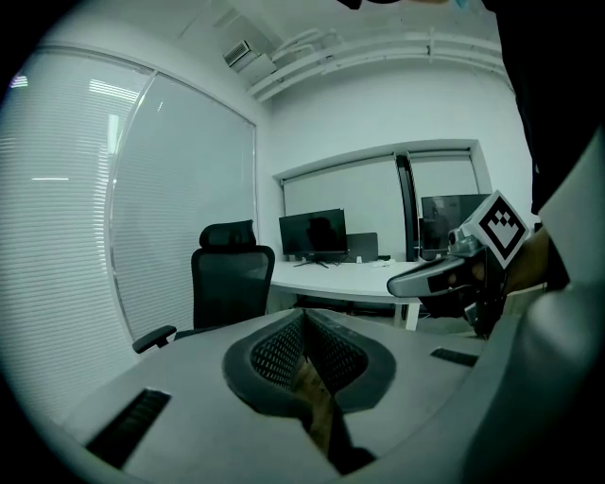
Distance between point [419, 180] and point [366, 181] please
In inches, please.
approximately 22.3 in
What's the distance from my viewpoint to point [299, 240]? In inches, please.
approximately 53.5 in
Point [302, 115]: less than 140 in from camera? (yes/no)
yes
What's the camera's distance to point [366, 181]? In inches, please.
approximately 54.2 in
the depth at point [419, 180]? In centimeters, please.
approximately 117.1 cm
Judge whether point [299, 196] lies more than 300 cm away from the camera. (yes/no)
no
